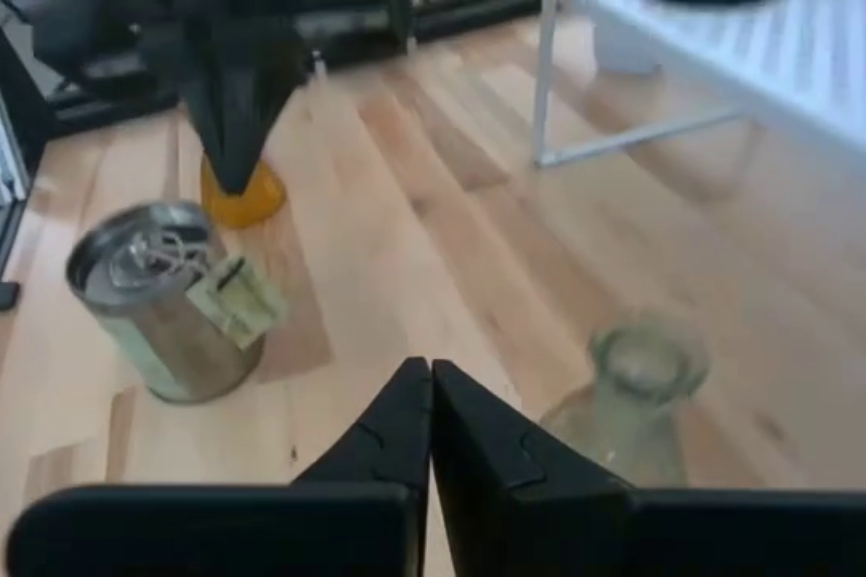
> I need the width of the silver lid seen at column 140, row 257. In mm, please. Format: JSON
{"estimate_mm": 71}
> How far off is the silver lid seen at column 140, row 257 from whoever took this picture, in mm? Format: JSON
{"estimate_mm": 254}
